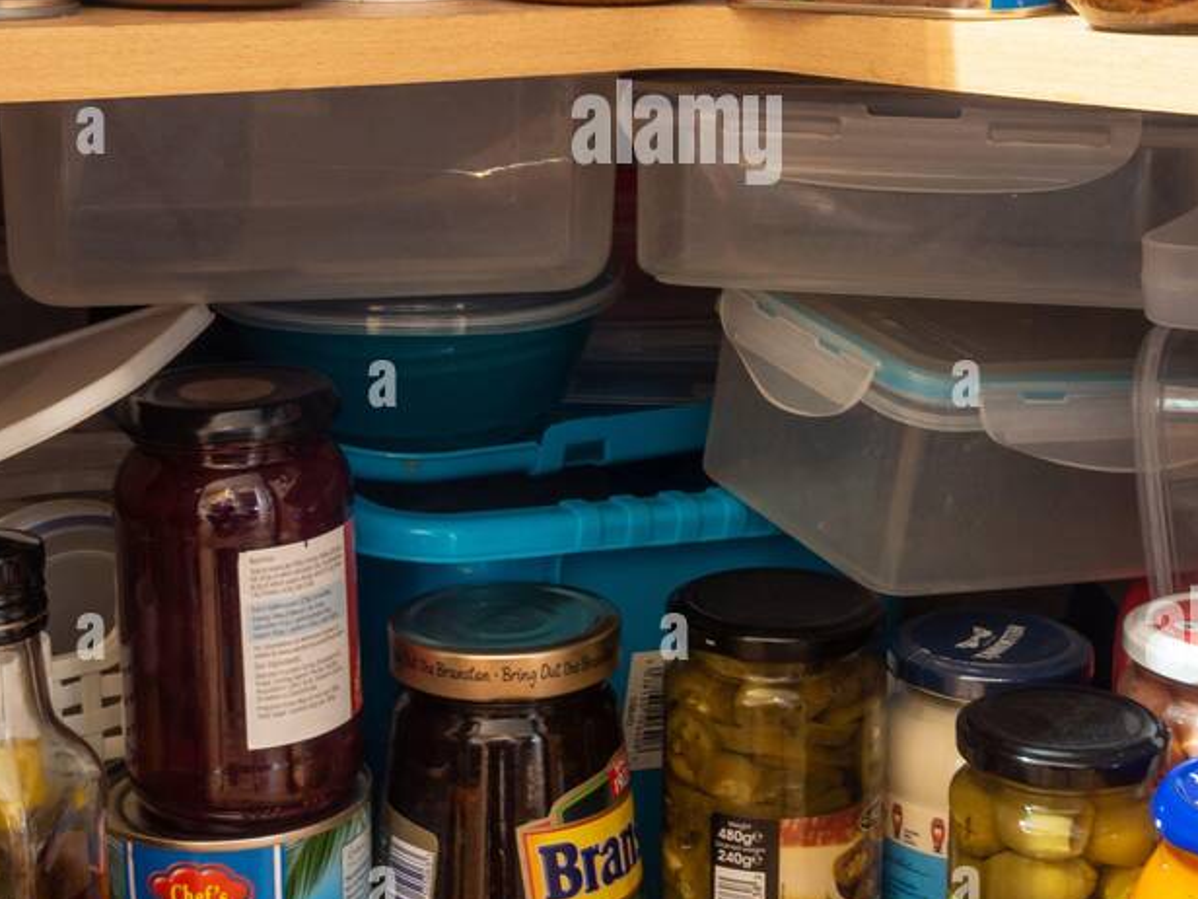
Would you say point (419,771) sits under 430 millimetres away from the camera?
No.

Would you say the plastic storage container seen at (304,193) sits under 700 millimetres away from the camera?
No.

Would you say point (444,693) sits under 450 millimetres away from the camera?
No.

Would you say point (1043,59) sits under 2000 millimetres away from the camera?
Yes.

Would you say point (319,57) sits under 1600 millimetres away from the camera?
Yes.

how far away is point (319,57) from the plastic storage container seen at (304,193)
About 7.7 inches.

